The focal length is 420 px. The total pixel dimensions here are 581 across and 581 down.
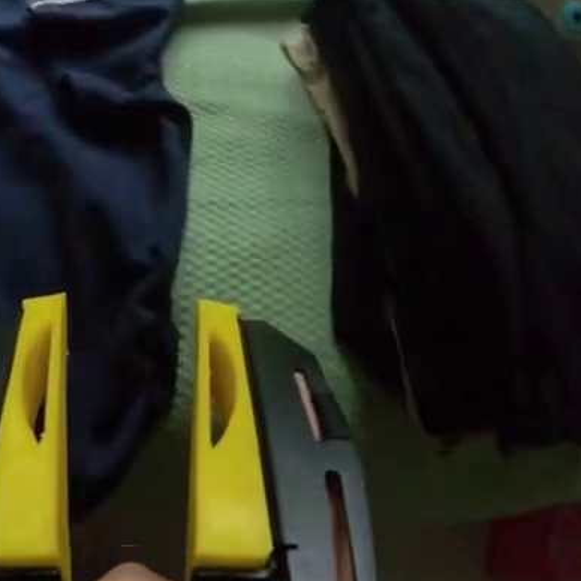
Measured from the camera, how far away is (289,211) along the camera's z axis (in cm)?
26.6

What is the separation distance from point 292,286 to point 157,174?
10.2cm

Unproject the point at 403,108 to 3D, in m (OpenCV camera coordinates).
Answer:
(0.063, -0.091, 0.210)

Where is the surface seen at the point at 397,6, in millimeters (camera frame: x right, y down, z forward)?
(87, -188, 257)

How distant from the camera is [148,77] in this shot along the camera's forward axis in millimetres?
260

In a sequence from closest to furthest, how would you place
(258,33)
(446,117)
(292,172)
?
(446,117), (292,172), (258,33)

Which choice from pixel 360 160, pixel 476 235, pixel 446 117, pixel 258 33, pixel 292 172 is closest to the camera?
pixel 476 235

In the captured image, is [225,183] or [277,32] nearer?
[225,183]

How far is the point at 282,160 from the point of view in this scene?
289mm

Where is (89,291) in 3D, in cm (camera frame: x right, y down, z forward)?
(-9.9, 0.0, 19.1)

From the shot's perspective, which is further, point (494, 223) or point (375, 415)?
point (375, 415)

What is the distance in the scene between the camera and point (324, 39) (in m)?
0.308

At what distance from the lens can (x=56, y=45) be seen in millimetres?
254

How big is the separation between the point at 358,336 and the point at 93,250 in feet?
0.493

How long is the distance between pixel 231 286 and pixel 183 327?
0.036 m

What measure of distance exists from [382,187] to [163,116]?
13.9 centimetres

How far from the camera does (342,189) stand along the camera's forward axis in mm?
284

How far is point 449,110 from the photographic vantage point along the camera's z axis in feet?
0.699

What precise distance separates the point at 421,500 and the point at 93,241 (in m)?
0.261

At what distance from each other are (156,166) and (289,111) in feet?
0.421

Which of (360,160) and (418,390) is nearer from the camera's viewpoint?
(418,390)

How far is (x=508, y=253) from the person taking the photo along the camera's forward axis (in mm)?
166

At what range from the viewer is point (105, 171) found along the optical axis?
218 millimetres
